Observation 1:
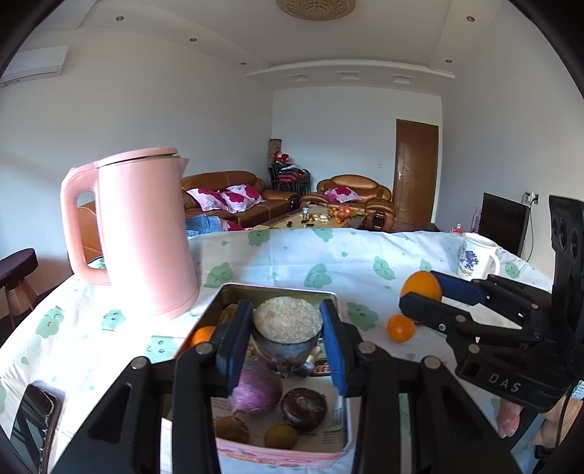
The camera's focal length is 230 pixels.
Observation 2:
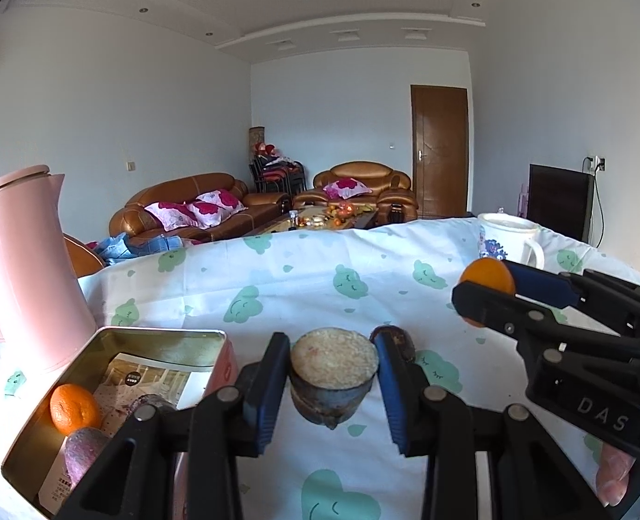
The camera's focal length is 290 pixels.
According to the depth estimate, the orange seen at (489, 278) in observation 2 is 13 cm from the camera.
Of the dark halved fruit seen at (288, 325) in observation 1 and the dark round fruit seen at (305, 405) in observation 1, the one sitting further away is the dark round fruit.
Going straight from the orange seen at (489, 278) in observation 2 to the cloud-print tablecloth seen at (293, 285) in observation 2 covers 28 cm.
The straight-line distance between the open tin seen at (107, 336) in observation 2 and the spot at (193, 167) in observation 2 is 349 cm.
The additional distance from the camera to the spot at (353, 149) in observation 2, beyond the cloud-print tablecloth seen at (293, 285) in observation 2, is 369 cm.
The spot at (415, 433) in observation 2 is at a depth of 6 cm.
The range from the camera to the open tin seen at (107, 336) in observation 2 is 22 cm.
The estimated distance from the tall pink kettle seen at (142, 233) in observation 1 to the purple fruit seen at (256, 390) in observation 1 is 21 cm.
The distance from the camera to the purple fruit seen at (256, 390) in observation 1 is 14 cm.
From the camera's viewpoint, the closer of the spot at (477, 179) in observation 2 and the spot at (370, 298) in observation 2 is the spot at (370, 298) in observation 2.
